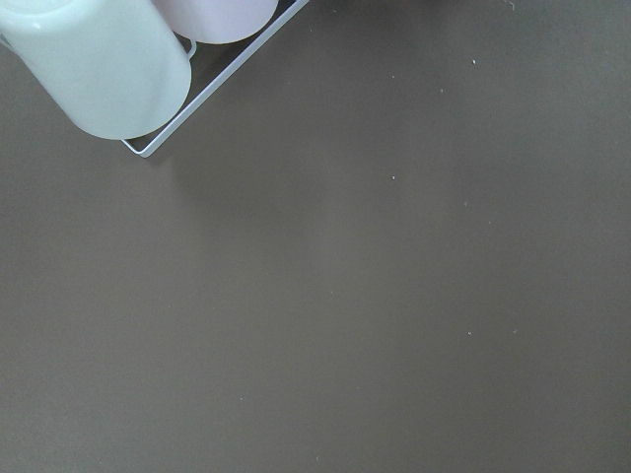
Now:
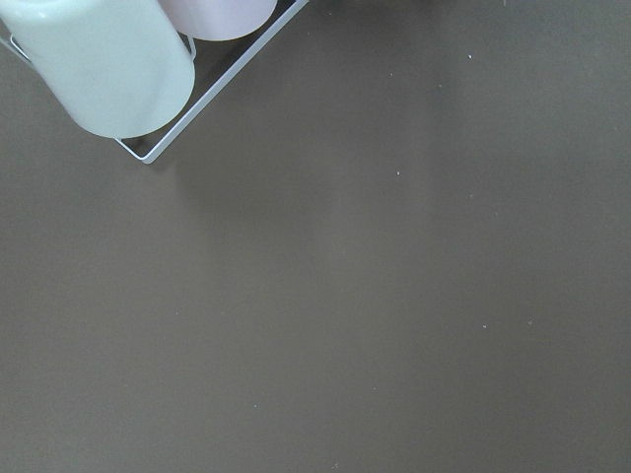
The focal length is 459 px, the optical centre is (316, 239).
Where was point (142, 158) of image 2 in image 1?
[139, 152]
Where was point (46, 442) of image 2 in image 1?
[39, 424]
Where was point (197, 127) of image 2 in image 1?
[195, 122]
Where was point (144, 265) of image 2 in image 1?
[138, 258]
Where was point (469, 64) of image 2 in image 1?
[473, 69]
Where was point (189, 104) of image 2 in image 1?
[187, 101]
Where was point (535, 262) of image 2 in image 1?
[525, 272]
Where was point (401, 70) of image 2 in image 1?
[403, 73]
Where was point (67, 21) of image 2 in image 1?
[60, 31]
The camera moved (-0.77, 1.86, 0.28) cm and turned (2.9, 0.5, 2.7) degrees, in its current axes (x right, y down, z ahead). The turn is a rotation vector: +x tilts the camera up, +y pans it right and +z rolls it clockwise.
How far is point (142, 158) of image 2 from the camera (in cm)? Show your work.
Same point in image 1: (139, 152)
Lens distortion: small
Corrected for the turn = (139, 152) rotated by (-2.9, -0.5, -2.7) degrees = (132, 184)
Disparity in y = 184 - 158 = 26 px
Pixels from centre = 184 - 239 = -55 px
Depth = (focal length · move down - pixels from centre · move ahead) / disparity = (459 · 1.86 - (-55) · 0.28) / 26 = (853.74 - (-15.4)) / 26 = 869.14 / 26 = 33.4 cm
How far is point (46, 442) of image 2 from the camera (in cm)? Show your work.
Same point in image 1: (39, 424)
Lens distortion: small
Corrected for the turn = (39, 424) rotated by (-2.9, -0.5, -2.7) degrees = (37, 466)
Disparity in y = 466 - 442 = 24 px
Pixels from centre = 466 - 239 = 227 px
Depth = (focal length · move down - pixels from centre · move ahead) / disparity = (459 · 1.86 - 227 · 0.28) / 24 = (853.74 - 63.56) / 24 = 790.18 / 24 = 32.9 cm
